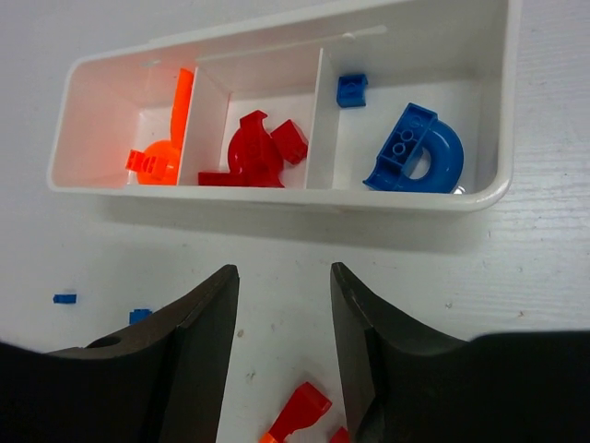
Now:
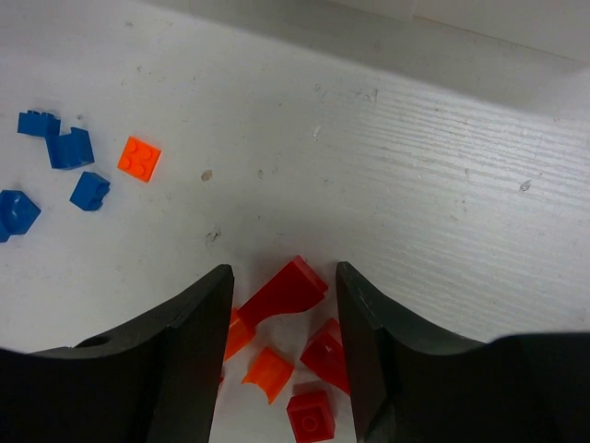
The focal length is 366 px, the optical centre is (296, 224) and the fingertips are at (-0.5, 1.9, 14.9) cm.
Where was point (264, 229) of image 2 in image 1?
[282, 365]
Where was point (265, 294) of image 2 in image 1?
[286, 415]
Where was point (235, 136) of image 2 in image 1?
[253, 303]
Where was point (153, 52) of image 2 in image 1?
[200, 259]
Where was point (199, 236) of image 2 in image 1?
[241, 377]
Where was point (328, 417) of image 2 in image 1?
out of view
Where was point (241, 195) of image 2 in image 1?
[263, 343]
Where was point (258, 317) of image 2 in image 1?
[284, 433]
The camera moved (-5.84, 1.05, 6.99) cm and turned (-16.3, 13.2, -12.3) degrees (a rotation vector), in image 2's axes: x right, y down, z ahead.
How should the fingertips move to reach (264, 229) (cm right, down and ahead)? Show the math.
Same point in image 1: (282, 365)
Lens distortion: small
With the camera's turn undone = (282, 365) rotated by (16.3, -13.2, 12.3) degrees = (180, 243)
Shift in x = 180 - 264 = -84 px
Pixels from centre = 180 - 296 = -116 px
Depth = (focal length · move right - pixels from centre · move ahead) / shift = (366 · (-5.84) - (-116) · 6.99) / (-84) = (-2137.44 - (-810.84)) / (-84) = -1326.6 / (-84) = 15.8 cm
Right of the camera = (x - centre x) · depth / focal length = (264 - 296) · 15.8 / 366 = -1.4 cm
Down from the camera = (y - centre y) · depth / focal length = (229 - 224) · 15.8 / 366 = 0.2 cm
Offset = (right, down, depth) - fingertips = (-1.4, 0.2, 15.8) - (-0.5, 1.9, 14.9) = (-0.9, -1.7, 0.9) cm
Between the fingers? no
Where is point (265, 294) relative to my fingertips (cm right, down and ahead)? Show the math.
Same point in image 1: (286, 415)
Lens distortion: small
With the camera's turn undone = (286, 415) rotated by (16.3, -13.2, 12.3) degrees = (177, 288)
Shift in x = 177 - 265 = -88 px
Pixels from centre = 177 - 296 = -119 px
Depth = (focal length · move right - pixels from centre · move ahead) / shift = (366 · (-5.84) - (-119) · 6.99) / (-88) = (-2137.44 - (-831.81)) / (-88) = -1305.63 / (-88) = 14.8 cm
Right of the camera = (x - centre x) · depth / focal length = (265 - 296) · 14.8 / 366 = -1.3 cm
Down from the camera = (y - centre y) · depth / focal length = (294 - 224) · 14.8 / 366 = 2.8 cm
Offset = (right, down, depth) - fingertips = (-1.3, 2.8, 14.8) - (-0.5, 1.9, 14.9) = (-0.8, 0.9, -0.1) cm
Between the fingers? yes
